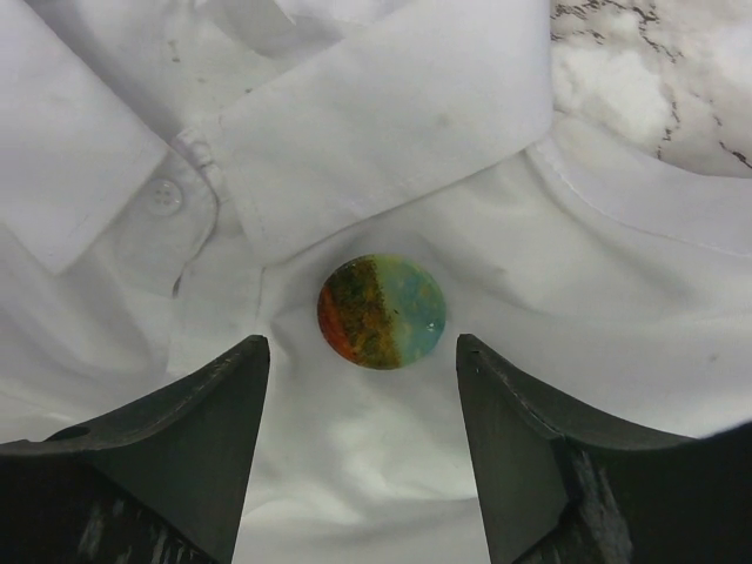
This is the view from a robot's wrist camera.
### Which lateral direction should the end effector move to get clear of the top button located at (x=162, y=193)? Return JSON.
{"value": "right"}

### If the top button stays put, which way does the garment located at (x=367, y=128) go to reach it, right or left? Return JSON.
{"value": "left"}

